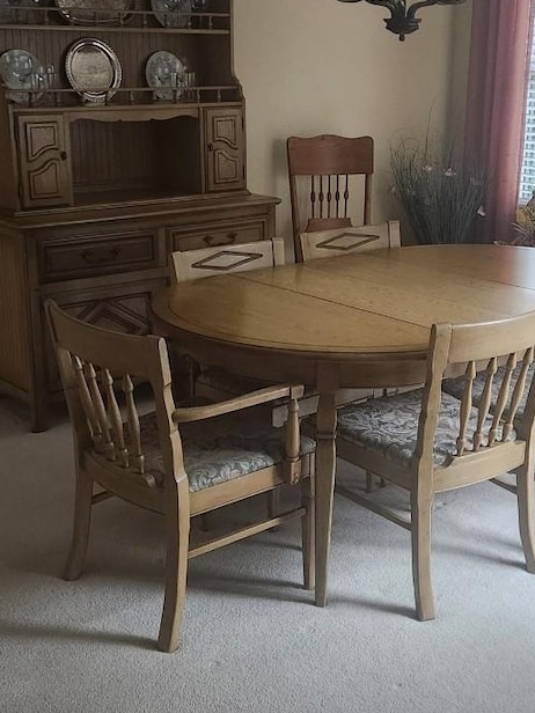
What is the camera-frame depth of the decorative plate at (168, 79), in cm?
466.4
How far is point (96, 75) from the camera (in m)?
4.383
